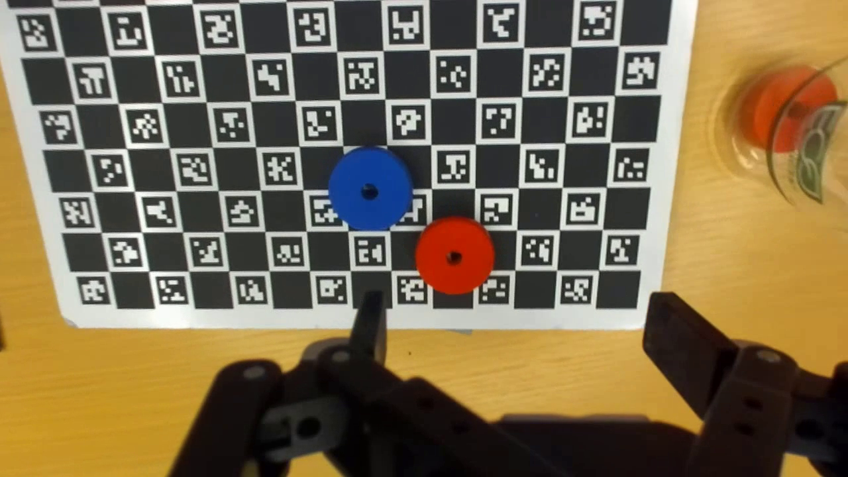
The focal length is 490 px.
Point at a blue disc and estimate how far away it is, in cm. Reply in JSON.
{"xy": [354, 176], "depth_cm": 21.5}
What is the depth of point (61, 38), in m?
0.212
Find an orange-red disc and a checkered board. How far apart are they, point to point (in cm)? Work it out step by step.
Orange-red disc: pixel (467, 236), depth ≈ 22.0 cm
Checkered board: pixel (232, 317), depth ≈ 24.7 cm
Offset across the image ≈ 12.4 cm
Depth offset = 24.7 − 22.0 = 2.7 cm
Total distance = √(offset across the image² + depth offset²) = √(12.4² + 2.7²) = 12.7 cm
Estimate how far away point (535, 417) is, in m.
0.289
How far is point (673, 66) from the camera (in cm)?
20.7
